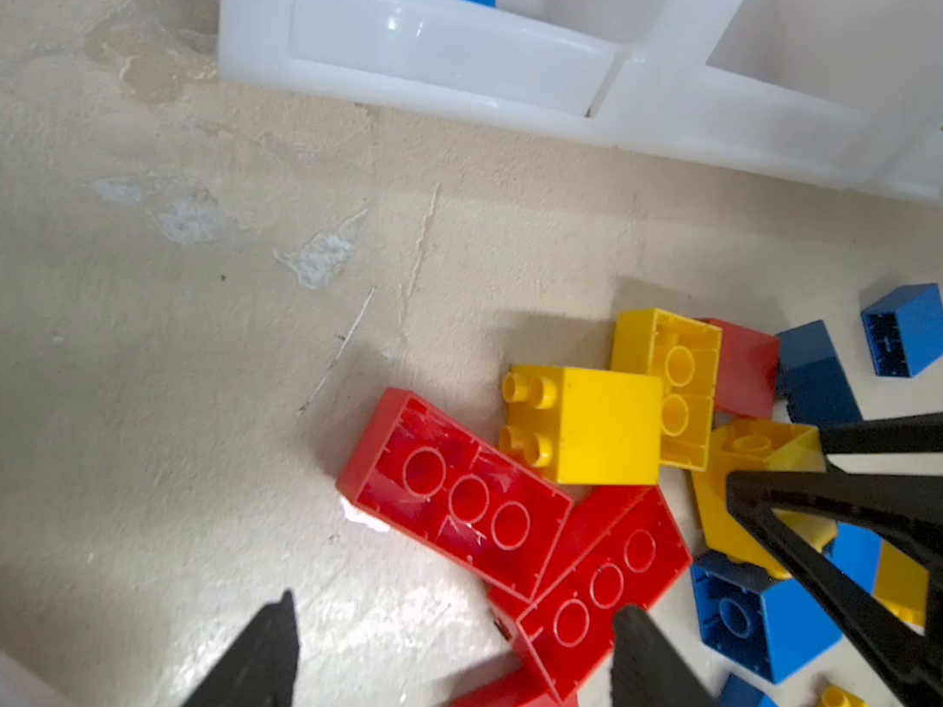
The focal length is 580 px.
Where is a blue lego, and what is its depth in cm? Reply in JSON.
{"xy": [907, 329], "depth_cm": 27.1}
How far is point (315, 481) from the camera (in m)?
0.172
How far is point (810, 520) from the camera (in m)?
0.196
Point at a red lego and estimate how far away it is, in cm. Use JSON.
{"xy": [424, 475], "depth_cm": 16.6}
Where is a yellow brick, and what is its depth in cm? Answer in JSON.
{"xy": [585, 418], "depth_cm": 17.5}
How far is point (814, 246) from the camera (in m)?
0.270
